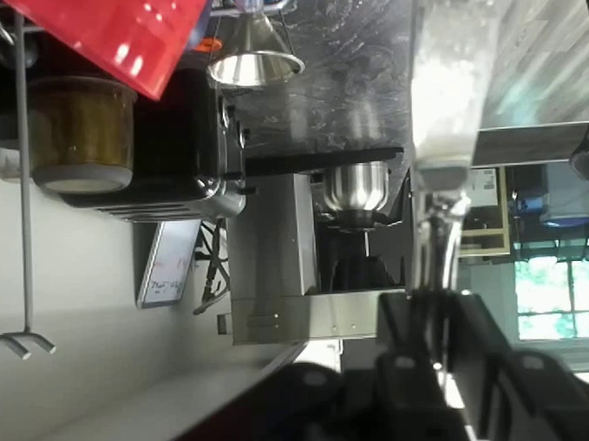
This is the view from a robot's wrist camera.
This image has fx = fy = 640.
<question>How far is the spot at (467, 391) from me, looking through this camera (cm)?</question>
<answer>Its depth is about 14.4 centimeters.</answer>
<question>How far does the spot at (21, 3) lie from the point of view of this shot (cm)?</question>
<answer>Around 20.2 centimeters.</answer>
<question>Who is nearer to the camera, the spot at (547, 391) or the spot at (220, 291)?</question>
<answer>I'd say the spot at (547, 391).</answer>
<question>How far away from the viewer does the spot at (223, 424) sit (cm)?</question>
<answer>Roughly 10.4 centimeters.</answer>
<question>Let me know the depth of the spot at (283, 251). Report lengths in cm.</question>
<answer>Looks like 158.1 centimeters.</answer>
